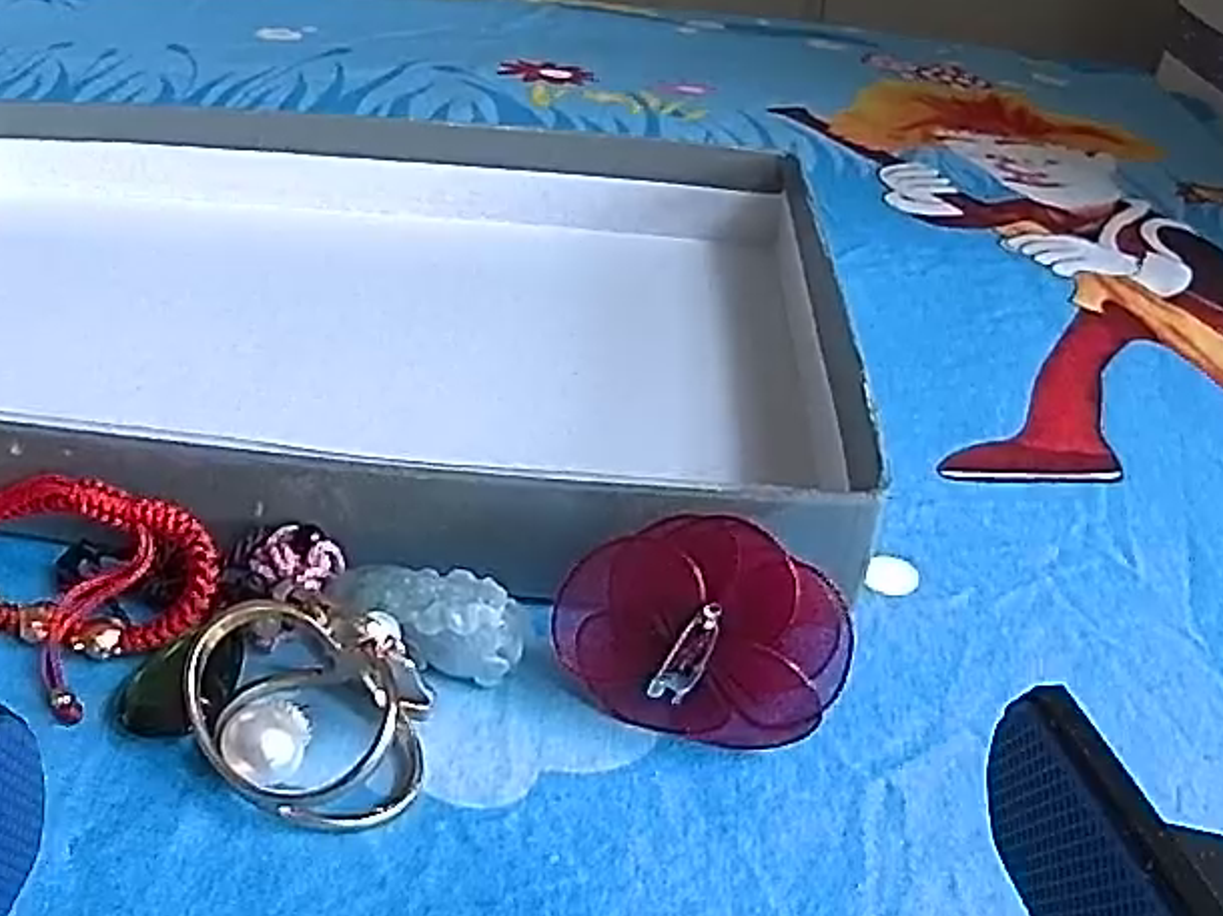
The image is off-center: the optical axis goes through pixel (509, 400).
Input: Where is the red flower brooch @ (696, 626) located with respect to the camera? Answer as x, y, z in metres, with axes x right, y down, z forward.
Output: (0.028, 0.039, 0.193)
